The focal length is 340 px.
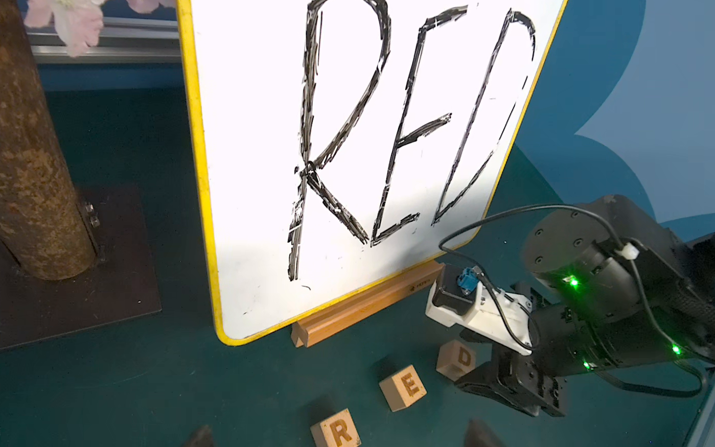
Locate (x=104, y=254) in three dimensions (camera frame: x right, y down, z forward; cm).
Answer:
(-23.3, 2.7, 30.2)

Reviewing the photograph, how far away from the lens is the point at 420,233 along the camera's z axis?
365mm

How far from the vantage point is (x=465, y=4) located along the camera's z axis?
255mm

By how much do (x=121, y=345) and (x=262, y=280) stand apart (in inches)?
5.66

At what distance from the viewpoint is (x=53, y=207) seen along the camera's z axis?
22.0cm

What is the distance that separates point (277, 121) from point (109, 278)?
0.736 ft

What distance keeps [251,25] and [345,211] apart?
0.467ft

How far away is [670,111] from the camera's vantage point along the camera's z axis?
612mm

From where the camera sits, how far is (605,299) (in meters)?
0.226

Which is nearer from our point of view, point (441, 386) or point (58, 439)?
point (58, 439)

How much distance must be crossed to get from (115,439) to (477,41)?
1.320 ft

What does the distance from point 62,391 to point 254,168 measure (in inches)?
8.95

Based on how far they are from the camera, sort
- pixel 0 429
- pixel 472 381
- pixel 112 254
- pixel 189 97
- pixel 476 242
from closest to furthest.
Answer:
pixel 189 97
pixel 0 429
pixel 112 254
pixel 472 381
pixel 476 242

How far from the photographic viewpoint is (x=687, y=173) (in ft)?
2.021

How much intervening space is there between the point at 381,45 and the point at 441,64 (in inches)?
2.55

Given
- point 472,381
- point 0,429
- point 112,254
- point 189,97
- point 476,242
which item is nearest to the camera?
point 189,97

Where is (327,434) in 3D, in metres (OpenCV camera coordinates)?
(-0.026, 0.167, 0.285)

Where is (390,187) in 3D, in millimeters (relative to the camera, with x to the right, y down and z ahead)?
(27, -28, 298)

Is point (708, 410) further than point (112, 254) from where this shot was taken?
Yes

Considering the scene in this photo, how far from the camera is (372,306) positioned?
13.42 inches

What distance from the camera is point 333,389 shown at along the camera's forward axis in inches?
13.17

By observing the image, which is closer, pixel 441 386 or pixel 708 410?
pixel 441 386

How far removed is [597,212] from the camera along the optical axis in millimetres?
241
